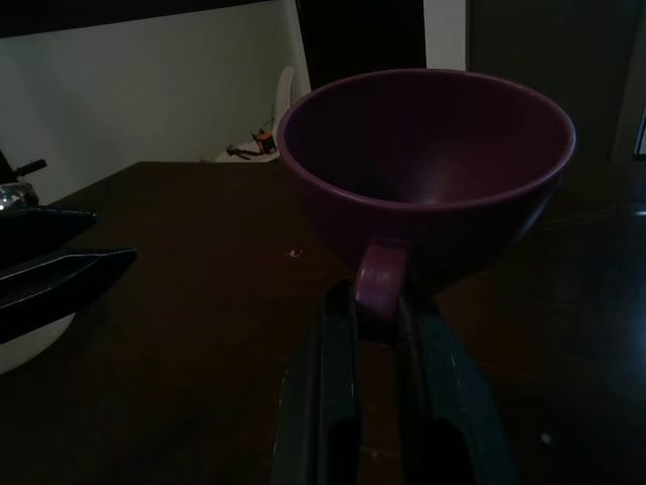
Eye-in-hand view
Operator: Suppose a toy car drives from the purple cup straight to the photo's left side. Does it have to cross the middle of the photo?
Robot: yes
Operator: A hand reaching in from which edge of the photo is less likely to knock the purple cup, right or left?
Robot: left
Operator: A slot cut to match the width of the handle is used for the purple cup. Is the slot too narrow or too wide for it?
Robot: too narrow
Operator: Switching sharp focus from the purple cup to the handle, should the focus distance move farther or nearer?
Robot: nearer
